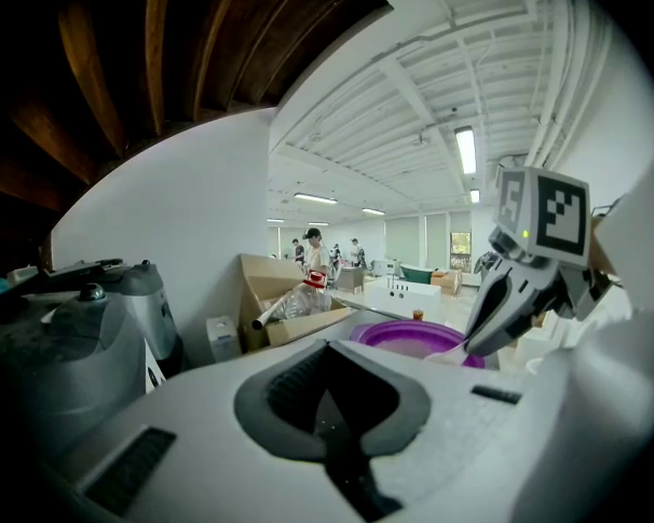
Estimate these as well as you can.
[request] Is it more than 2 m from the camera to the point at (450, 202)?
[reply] yes
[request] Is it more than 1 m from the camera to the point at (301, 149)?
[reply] yes
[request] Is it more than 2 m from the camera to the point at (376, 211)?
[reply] yes
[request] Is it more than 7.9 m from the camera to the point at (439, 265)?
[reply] no
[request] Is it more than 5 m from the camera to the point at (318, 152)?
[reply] no
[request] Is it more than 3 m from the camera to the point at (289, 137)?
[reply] no
